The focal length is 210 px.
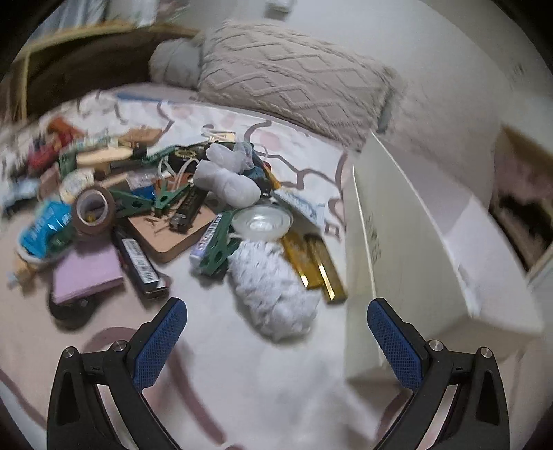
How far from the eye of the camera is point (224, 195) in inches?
7.36

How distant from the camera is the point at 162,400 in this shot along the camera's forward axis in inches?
3.56

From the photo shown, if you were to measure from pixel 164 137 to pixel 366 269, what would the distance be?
37.7 cm

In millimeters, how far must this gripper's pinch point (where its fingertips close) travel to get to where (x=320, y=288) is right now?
74

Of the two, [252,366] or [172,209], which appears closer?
[252,366]

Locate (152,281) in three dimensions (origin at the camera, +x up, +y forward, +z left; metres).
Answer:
(-0.032, 0.137, 0.094)

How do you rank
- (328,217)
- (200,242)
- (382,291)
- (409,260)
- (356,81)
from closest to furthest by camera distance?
(409,260), (382,291), (200,242), (328,217), (356,81)

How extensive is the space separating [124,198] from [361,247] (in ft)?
0.765

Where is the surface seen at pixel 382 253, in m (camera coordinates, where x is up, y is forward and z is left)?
(-0.013, 0.165, -0.088)

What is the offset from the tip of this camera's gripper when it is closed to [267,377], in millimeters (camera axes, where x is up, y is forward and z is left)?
(-59, -5, 9)

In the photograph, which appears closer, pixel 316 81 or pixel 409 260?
pixel 409 260

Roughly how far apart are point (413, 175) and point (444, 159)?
527 mm

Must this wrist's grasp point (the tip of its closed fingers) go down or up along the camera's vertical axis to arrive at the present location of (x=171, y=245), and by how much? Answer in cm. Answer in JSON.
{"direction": "up", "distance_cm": 3.0}

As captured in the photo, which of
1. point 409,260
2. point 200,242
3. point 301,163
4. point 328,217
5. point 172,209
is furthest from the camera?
point 301,163

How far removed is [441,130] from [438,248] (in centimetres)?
81.1

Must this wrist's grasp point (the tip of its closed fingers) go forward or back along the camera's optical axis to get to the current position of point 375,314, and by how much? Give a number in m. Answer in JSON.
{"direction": "back", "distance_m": 0.034}

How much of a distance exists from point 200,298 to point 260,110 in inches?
26.36

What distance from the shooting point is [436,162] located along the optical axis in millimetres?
602

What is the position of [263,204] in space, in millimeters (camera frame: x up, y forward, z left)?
(34, 206, 14)

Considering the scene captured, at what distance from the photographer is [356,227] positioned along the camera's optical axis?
23.5cm

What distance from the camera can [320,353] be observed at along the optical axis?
0.487 feet

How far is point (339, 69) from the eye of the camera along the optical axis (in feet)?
1.714

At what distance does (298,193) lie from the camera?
29.6 centimetres

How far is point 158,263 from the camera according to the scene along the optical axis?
160 millimetres

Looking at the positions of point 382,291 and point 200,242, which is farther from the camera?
point 200,242

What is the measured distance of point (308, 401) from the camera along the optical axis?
0.119m

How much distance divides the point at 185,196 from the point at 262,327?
0.144 meters
